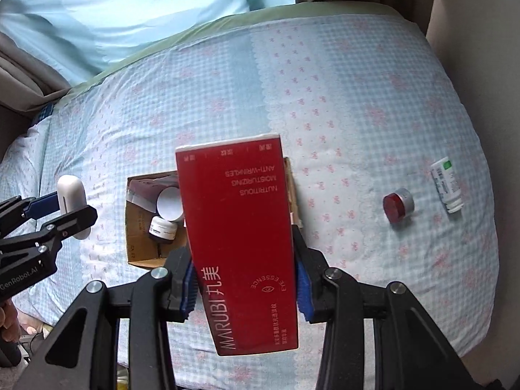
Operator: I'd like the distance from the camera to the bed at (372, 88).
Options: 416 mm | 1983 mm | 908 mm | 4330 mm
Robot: 416 mm
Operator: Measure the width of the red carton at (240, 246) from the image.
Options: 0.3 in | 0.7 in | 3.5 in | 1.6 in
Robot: 1.6 in
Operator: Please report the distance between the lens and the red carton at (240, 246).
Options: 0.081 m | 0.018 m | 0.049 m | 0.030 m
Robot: 0.081 m
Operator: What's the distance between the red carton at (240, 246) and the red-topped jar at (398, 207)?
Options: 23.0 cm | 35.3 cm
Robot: 35.3 cm
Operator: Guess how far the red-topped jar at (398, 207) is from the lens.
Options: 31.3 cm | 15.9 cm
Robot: 31.3 cm
